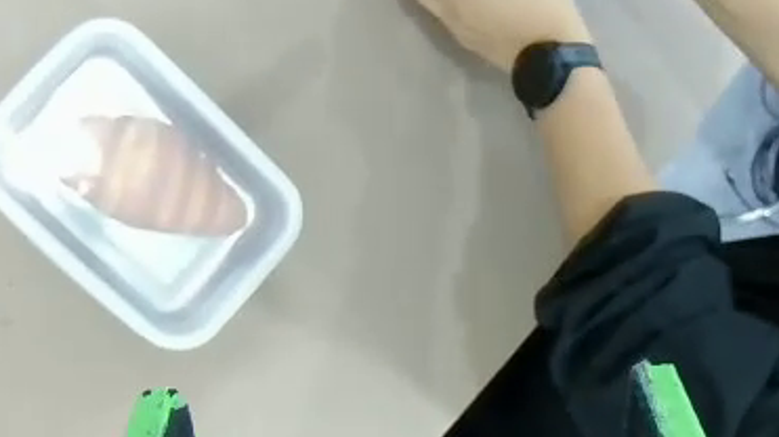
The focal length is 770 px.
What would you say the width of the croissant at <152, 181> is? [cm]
Approximately 6.5 cm.
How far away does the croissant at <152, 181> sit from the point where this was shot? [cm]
Approximately 45.5 cm.
